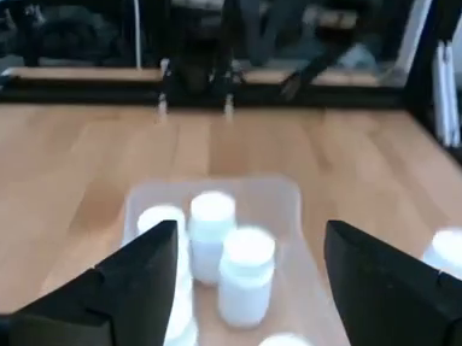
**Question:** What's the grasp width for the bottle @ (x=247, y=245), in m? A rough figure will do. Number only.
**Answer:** 0.04

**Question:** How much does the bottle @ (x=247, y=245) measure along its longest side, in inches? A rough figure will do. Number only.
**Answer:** 3

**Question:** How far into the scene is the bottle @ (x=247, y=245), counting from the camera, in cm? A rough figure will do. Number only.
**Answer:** 28

